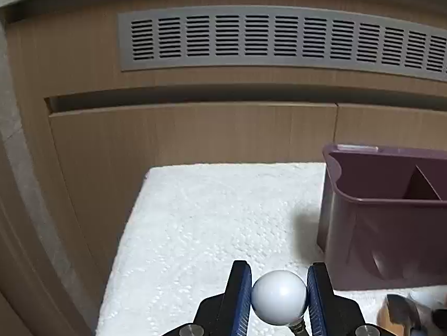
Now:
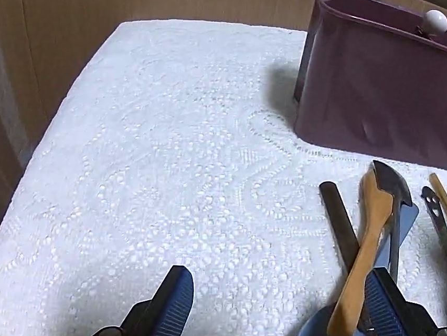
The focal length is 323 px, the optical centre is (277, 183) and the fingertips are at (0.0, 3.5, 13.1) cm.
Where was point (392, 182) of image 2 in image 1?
[403, 312]
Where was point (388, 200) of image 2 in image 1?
[400, 330]
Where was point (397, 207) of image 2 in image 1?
[408, 334]
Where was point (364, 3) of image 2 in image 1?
[369, 160]
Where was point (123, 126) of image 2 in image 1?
[177, 288]
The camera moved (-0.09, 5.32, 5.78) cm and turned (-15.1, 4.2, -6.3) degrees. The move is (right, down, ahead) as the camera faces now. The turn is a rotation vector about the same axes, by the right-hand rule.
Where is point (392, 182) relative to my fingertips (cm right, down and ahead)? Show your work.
Same point in image 1: (403, 312)
Lens distortion: too large to triangulate
Depth by eye: about 21.8 cm
Right of the camera: about 8.2 cm
Down from the camera: about -0.1 cm
Offset = (right, down, depth) - fingertips = (8.2, -0.1, 21.8) - (0.0, 3.5, 13.1) = (8.2, -3.6, 8.7) cm
Would the fingertips close on that exact spot? no
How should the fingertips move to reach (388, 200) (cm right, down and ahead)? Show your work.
Same point in image 1: (400, 330)
Lens distortion: too large to triangulate
Depth by eye: about 20.4 cm
Right of the camera: about 7.3 cm
Down from the camera: about 1.1 cm
Offset = (right, down, depth) - fingertips = (7.3, 1.1, 20.4) - (0.0, 3.5, 13.1) = (7.3, -2.4, 7.3) cm
Would the fingertips close on that exact spot? no
